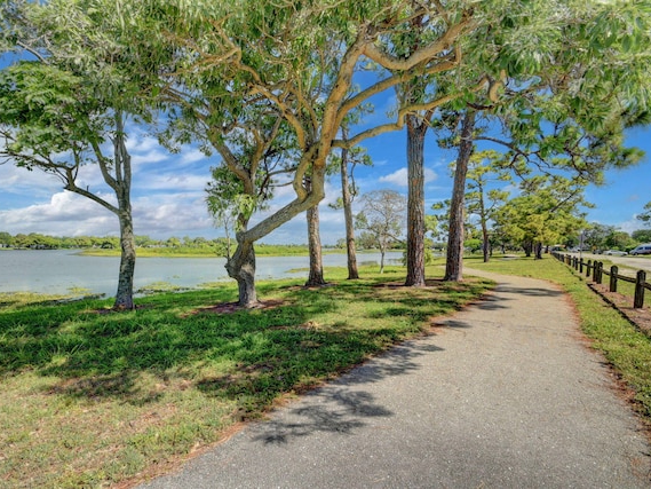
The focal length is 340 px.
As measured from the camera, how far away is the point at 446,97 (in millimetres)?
4992

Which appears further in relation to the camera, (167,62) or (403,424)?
(167,62)

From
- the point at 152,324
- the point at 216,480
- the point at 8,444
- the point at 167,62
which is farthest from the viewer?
the point at 152,324

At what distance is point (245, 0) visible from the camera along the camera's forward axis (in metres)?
3.60

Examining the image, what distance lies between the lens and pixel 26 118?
17.5 feet

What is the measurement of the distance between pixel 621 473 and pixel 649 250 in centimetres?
6169

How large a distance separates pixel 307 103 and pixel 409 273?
24.6 feet

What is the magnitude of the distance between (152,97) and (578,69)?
5.64 meters

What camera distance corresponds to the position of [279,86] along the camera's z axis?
5.57m

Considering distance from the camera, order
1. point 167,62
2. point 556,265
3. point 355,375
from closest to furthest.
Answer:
1. point 355,375
2. point 167,62
3. point 556,265

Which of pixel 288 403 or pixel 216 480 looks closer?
pixel 216 480

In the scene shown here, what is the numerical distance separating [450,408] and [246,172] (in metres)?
6.66

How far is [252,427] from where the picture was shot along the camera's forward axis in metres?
2.90

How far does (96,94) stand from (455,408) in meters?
6.42

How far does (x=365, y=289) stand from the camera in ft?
36.6

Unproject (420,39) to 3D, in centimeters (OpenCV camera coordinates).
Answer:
(141, -304, 512)

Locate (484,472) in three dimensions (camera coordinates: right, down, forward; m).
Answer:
(1.06, 1.53, 2.32)

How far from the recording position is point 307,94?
6176mm

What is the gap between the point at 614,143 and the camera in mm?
8047

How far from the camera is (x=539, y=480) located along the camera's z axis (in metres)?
2.25

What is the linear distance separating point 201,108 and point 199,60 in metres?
1.98

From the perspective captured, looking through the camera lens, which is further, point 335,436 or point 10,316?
point 10,316

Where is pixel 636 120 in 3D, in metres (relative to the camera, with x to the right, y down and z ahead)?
(6.30, -2.50, 7.07)
